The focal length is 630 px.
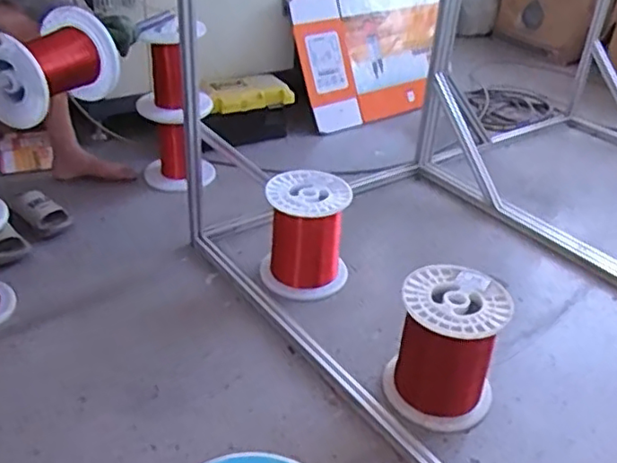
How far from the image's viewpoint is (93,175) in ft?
6.33

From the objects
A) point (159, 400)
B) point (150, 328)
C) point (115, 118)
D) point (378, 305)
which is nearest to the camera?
point (159, 400)

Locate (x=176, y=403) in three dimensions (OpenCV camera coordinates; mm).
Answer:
(-244, 316, 1163)

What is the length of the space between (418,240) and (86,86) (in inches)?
36.36

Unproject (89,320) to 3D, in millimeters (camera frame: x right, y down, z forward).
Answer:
(-462, 188, 1330)

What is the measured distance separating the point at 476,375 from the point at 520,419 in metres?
0.17

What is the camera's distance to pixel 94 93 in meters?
1.47

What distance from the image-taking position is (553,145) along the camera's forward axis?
2261 mm

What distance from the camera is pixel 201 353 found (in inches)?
48.97

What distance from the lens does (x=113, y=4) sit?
1820 millimetres

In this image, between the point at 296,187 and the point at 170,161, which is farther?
the point at 170,161

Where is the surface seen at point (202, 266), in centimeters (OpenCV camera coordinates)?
(-26.0, 8.7, 154.6)

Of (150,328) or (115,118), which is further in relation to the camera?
(115,118)

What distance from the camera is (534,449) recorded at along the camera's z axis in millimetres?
1167

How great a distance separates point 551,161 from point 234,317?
1.33 meters

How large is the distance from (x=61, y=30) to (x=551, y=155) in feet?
5.30

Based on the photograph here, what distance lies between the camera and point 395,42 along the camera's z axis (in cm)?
239.4

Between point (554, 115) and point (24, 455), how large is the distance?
7.005ft

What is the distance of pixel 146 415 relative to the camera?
1131 mm

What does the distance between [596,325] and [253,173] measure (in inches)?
42.09

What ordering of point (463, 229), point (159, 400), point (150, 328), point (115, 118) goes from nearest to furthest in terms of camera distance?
1. point (159, 400)
2. point (150, 328)
3. point (463, 229)
4. point (115, 118)

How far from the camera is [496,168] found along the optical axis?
6.655 feet
